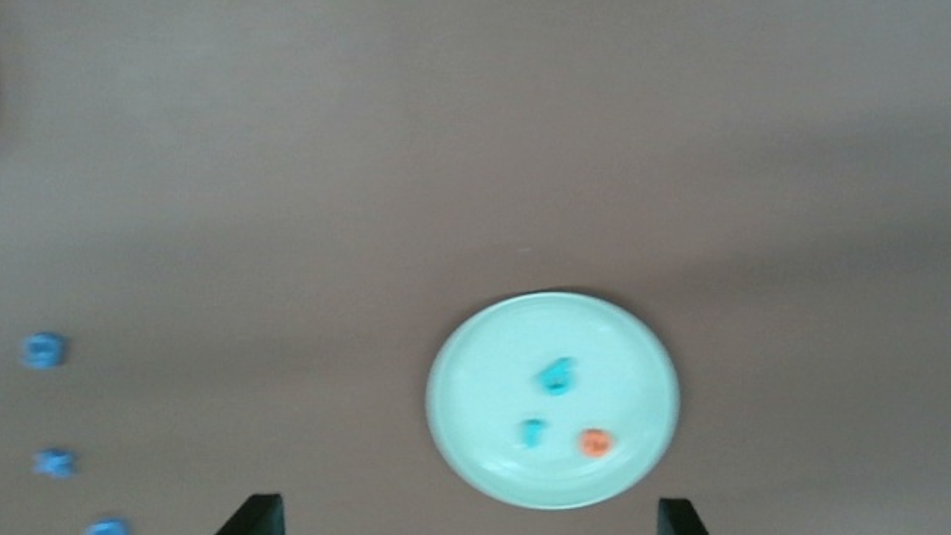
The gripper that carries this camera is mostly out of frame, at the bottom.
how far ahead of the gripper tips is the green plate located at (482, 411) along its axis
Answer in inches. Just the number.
14.6

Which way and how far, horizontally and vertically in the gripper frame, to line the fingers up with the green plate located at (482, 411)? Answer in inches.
0.6 left; 3.7 down

